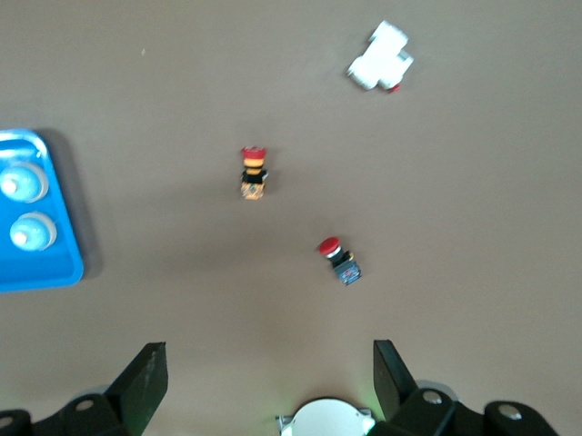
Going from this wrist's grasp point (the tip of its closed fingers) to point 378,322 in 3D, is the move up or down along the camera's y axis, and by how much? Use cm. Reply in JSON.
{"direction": "down", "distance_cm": 12.6}

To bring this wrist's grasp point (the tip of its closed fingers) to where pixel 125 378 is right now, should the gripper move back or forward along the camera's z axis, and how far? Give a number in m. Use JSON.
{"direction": "back", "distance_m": 0.045}

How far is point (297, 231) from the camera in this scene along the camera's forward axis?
0.59 metres

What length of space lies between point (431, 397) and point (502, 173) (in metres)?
0.55

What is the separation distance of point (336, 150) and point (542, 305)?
1.510 ft

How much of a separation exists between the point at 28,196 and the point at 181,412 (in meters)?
0.50

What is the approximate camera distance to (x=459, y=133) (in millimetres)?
538

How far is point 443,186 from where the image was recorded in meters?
0.56

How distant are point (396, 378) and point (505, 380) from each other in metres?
0.70

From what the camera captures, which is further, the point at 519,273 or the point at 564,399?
the point at 564,399

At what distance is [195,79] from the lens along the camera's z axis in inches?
20.85

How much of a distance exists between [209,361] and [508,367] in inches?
22.25

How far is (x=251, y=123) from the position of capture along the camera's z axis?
1.790ft

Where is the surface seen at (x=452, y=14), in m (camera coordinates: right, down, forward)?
(0.225, -0.291, 0.493)

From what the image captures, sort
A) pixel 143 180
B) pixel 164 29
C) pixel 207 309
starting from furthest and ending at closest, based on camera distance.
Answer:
pixel 207 309 → pixel 143 180 → pixel 164 29

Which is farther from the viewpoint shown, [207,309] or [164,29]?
[207,309]

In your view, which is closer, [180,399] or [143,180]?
[143,180]

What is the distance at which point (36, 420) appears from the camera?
72.7cm

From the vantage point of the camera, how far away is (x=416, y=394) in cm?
10.7

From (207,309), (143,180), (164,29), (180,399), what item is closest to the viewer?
(164,29)

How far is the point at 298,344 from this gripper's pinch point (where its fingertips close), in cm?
52.1

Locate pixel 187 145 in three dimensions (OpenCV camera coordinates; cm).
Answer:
(-16.7, -11.7, 55.8)

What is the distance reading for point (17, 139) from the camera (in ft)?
1.76

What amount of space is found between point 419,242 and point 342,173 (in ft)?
0.58

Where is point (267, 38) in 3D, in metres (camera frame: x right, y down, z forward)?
(-0.037, -0.264, 0.510)

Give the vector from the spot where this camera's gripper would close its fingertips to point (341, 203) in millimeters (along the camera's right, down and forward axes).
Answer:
(90, -87, 413)

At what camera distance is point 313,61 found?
20.37 inches
